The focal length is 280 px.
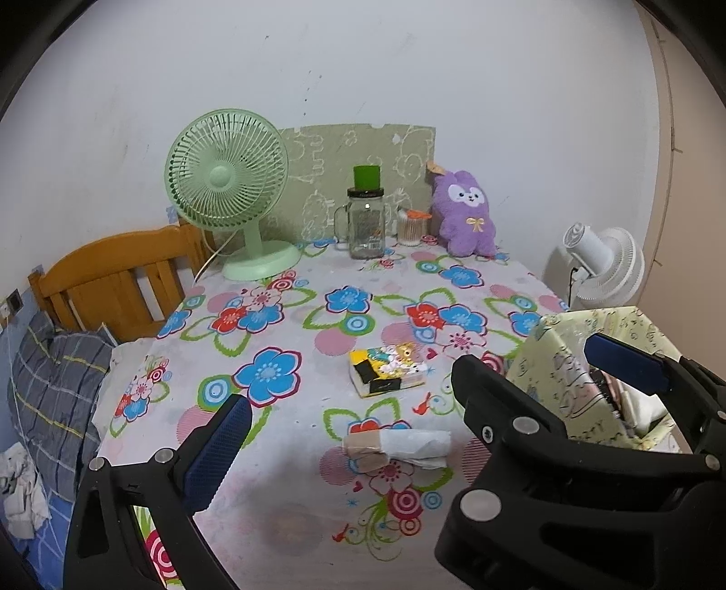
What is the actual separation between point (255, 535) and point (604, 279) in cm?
91.8

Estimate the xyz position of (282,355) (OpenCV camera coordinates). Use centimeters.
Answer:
(-10.3, 4.7, 33.2)

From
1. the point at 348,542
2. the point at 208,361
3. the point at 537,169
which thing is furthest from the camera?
the point at 537,169

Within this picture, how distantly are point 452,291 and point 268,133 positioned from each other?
394 millimetres

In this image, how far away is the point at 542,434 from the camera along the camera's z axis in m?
0.05

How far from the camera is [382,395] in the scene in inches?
11.07

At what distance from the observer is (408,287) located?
0.46 metres

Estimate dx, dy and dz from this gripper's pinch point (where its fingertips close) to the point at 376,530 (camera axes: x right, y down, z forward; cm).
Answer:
(0.8, 12.7, 3.7)

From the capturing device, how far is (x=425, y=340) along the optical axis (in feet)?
1.15

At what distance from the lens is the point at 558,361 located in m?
0.19

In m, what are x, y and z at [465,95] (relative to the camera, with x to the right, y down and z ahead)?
(0.240, -0.536, 0.484)

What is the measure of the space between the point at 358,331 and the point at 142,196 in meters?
0.68

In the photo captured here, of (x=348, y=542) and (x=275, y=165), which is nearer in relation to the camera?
(x=348, y=542)

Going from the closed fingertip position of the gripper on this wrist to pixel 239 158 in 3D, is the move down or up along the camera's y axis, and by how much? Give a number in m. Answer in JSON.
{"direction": "up", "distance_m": 0.275}

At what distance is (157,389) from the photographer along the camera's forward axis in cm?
27.5

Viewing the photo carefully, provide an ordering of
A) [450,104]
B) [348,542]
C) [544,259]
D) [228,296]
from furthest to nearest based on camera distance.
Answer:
1. [544,259]
2. [450,104]
3. [228,296]
4. [348,542]

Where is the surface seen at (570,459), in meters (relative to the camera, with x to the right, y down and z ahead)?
(0.042, 0.029, 0.040)

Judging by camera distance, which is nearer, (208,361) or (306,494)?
(306,494)

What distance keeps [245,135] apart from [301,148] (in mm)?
235

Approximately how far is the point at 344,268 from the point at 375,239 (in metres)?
0.09

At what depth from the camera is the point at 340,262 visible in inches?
21.70

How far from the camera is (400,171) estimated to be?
0.59 metres

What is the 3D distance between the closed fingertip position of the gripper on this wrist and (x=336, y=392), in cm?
16.4

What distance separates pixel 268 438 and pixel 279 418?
2.5 centimetres

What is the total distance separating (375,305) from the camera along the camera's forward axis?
416 mm

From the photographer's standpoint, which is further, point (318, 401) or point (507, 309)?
point (507, 309)

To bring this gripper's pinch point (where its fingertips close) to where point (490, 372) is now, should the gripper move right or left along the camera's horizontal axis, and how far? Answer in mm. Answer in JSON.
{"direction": "right", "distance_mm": 41}
